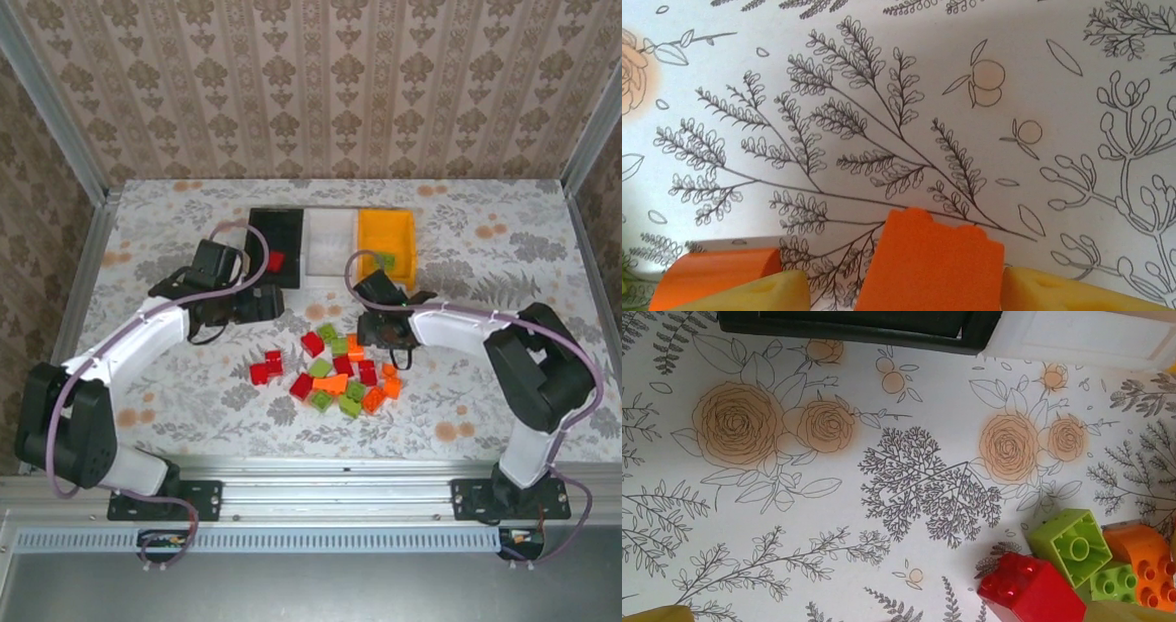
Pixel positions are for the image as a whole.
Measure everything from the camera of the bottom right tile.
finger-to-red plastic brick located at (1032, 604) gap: 12 cm
